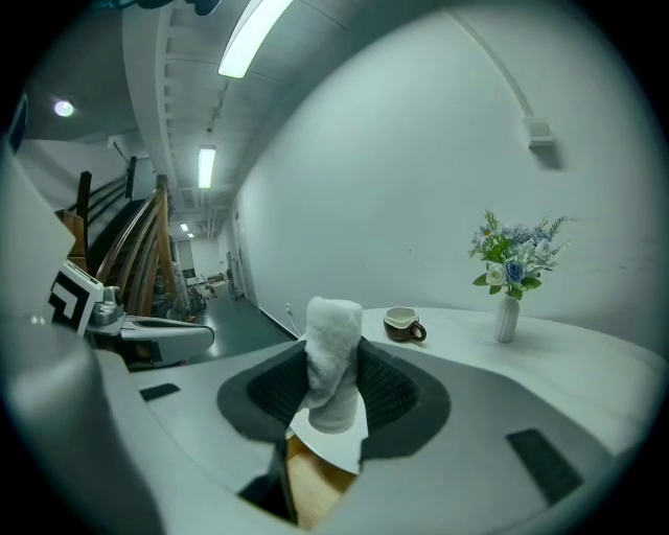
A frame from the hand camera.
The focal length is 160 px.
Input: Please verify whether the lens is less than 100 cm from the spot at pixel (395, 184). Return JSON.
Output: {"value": true}
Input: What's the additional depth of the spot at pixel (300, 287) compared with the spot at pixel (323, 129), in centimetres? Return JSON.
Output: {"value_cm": 47.8}
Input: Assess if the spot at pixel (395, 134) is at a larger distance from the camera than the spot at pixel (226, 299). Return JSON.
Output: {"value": false}
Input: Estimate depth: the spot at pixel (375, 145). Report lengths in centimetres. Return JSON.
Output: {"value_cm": 60.3}
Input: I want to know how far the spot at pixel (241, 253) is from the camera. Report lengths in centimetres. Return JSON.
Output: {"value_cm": 270.1}
